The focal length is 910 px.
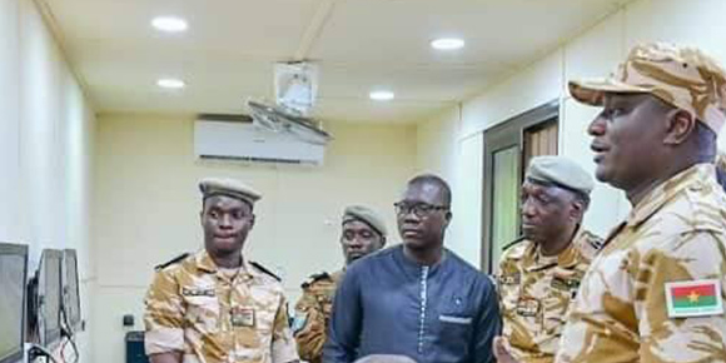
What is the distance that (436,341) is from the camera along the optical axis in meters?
3.07

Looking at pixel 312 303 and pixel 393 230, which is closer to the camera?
pixel 312 303

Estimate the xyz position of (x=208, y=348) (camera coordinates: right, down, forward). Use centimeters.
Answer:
(-56, 61, 325)

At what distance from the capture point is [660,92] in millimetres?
1676

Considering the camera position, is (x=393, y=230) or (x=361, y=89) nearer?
(x=361, y=89)

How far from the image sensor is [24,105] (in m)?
3.79

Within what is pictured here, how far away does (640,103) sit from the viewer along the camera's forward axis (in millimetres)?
1705

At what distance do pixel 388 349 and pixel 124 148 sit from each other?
5.28 metres

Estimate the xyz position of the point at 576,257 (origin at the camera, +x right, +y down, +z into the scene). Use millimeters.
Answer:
(729, 261, 3098)

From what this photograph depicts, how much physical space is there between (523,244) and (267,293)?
3.20ft

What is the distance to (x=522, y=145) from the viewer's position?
5.51m

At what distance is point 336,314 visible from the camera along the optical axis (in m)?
3.27

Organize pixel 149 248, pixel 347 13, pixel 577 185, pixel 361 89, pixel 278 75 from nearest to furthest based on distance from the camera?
pixel 577 185
pixel 347 13
pixel 278 75
pixel 361 89
pixel 149 248

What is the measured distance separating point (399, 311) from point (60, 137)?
2.83m

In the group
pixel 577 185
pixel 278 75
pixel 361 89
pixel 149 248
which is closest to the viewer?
pixel 577 185

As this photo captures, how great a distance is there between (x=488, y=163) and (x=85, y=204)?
2973 millimetres

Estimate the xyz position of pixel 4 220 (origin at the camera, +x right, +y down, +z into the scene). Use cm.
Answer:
(-131, 15, 330)

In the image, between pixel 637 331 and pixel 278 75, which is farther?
pixel 278 75

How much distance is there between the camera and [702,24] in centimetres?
345

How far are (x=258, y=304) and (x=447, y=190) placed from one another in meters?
0.82

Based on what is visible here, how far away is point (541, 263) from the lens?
313 centimetres

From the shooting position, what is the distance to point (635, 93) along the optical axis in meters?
1.70

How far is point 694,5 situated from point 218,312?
2.13 m
